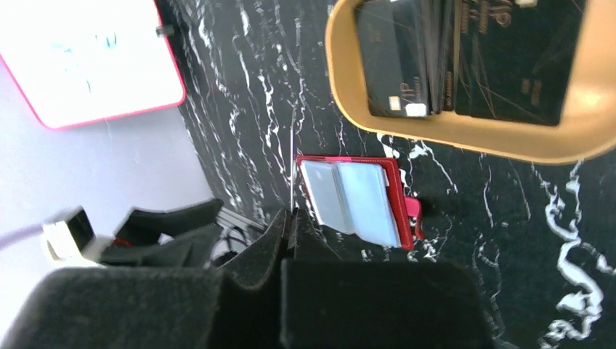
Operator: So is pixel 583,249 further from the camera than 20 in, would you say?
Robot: No
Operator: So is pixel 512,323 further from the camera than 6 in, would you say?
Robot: Yes
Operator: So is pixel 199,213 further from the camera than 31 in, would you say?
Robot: No
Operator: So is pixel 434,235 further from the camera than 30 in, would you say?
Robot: No
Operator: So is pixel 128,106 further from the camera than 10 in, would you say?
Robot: Yes
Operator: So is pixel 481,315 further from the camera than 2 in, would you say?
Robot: No
